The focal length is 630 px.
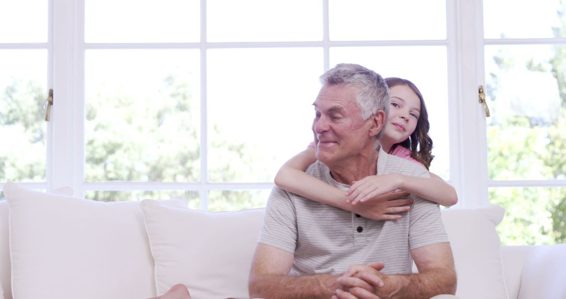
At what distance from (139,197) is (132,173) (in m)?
0.13

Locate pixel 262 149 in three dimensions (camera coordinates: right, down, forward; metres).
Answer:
(-0.11, 0.00, 3.26)

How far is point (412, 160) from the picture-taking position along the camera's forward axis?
2496mm

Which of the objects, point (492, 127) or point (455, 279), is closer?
point (455, 279)

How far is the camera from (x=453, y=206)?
10.7ft

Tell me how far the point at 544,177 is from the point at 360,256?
5.63 ft

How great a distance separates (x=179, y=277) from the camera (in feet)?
7.59

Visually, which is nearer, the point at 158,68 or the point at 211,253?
the point at 211,253

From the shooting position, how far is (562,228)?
323 cm

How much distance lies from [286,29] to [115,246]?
1547mm

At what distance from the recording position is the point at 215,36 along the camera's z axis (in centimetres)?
331

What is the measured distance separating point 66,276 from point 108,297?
0.16m

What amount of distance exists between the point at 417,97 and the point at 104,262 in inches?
53.8

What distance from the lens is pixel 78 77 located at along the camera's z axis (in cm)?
328

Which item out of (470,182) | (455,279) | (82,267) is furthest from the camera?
(470,182)

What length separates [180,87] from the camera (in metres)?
3.29

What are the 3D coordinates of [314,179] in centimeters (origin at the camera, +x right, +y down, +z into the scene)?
(10, 9, 196)

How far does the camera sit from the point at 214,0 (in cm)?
331

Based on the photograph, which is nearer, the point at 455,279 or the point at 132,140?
the point at 455,279

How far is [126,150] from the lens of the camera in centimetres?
327

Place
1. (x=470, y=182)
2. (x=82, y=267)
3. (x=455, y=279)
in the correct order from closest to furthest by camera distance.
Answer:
(x=455, y=279)
(x=82, y=267)
(x=470, y=182)

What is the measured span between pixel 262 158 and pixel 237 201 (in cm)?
26

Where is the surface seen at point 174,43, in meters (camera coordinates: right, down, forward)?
(-0.57, -0.55, 3.28)
